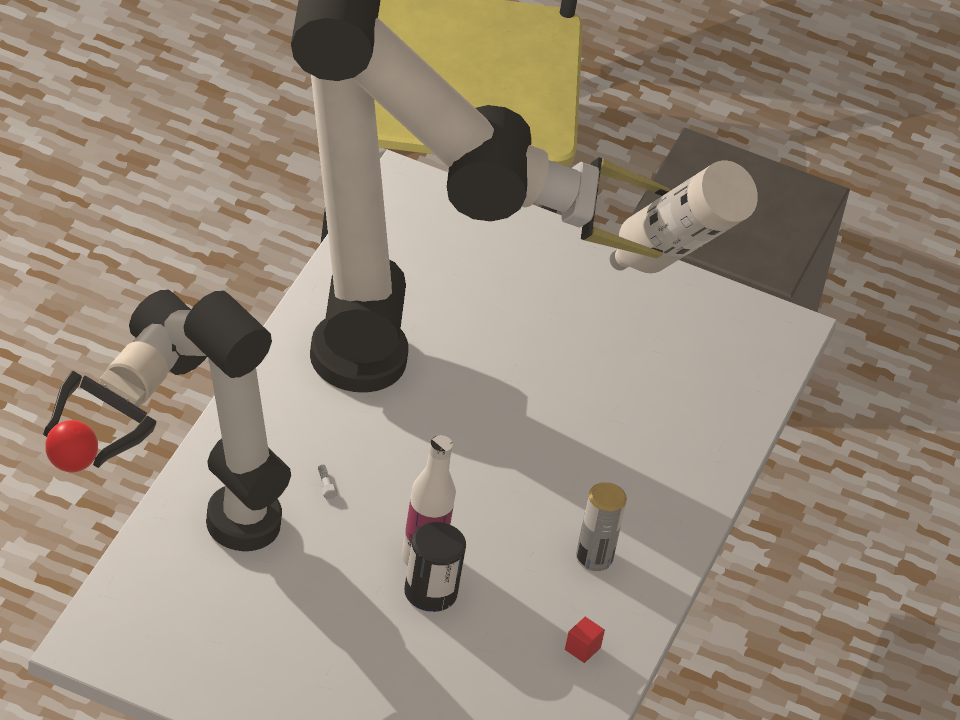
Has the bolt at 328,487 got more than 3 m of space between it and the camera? yes
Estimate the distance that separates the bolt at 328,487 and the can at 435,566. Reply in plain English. The distance separating the bolt at 328,487 and the can at 435,566 is roughly 0.26 m.
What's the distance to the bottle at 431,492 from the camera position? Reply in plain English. In this image, the depth of the bottle at 431,492 is roughly 4.73 m.
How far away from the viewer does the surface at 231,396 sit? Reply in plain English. The camera is separated from the surface at 231,396 by 4.59 m.
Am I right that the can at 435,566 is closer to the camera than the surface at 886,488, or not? yes
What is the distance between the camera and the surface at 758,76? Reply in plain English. The camera sees the surface at 758,76 at a depth of 7.01 m.
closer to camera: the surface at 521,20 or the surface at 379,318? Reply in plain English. Looking at the surface at 521,20 and the surface at 379,318, what sits nearer the lens is the surface at 379,318.
